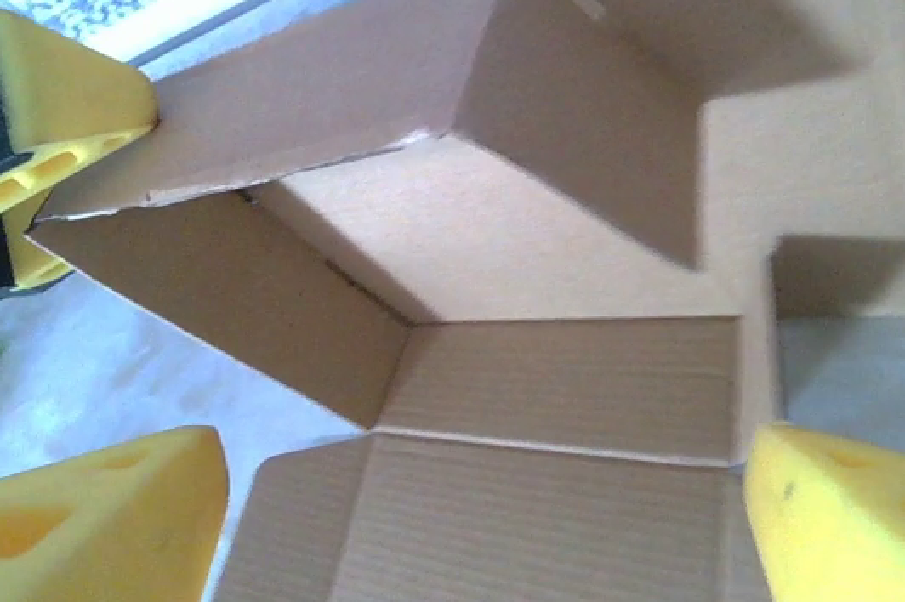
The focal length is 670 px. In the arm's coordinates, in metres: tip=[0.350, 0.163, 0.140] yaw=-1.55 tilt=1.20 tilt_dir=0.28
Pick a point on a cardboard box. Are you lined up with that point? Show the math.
Cardboard box: pixel (563, 145)
Where the gripper would land, going straight down: (754, 590)
Gap right in the picture ≈ 0.018 m (measured parallel to the ground, though from here the point appears left of the landing spot)
Gap up in the picture ≈ 0.049 m
Picture right, in the arm's axes = (cos(yaw), sin(yaw)) = (cos(-1.55), sin(-1.55)) = (0.021, -1.000)
Picture up, in the arm's axes = (-sin(yaw), cos(yaw)) = (1.000, 0.021)
Move = gap right · picture right + gap up · picture up = 0.018 · (0.021, -1.000) + 0.049 · (1.000, 0.021) = (0.049, -0.017) m
New position = tip + move = (0.350, 0.163) + (0.049, -0.017) = (0.399, 0.146) m
Length of the move = √(0.049² + (-0.017)²) = 0.052 m
Lined up (within 0.02 m)? 0.052 ≥ 0.02, so no
